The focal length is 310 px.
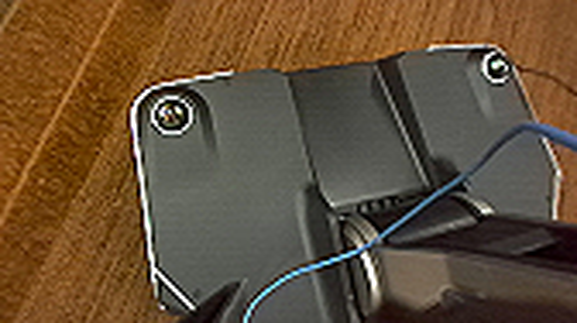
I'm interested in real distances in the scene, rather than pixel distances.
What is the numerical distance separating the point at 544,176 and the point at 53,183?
0.922 meters

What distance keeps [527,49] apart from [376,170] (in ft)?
2.650

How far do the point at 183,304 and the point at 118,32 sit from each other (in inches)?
24.17

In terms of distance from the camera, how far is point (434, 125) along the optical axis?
0.499 m

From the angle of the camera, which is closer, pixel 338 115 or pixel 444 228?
pixel 444 228

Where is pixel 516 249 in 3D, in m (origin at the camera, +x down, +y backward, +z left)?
(0.074, -0.264, -0.194)

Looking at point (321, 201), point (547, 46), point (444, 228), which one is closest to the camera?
point (444, 228)

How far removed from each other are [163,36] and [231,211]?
1.691ft

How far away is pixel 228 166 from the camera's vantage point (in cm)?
42.7

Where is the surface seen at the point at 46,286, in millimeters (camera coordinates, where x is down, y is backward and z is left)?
(244, -606, 471)

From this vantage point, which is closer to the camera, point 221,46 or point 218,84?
point 218,84

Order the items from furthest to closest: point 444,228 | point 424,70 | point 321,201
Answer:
point 424,70, point 321,201, point 444,228

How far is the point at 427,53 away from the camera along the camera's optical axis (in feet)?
1.716

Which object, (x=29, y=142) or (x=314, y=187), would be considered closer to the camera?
(x=314, y=187)

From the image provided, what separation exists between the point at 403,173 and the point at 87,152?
0.645 meters

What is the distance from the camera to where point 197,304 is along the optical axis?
0.385m

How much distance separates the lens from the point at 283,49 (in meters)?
0.772

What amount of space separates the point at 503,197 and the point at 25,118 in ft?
2.976

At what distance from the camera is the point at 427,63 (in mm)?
519

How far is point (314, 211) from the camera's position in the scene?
1.408 feet

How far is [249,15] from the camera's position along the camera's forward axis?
750mm

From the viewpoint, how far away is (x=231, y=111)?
0.444 metres

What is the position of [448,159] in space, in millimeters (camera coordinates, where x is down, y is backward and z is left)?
(-3, -490, -252)
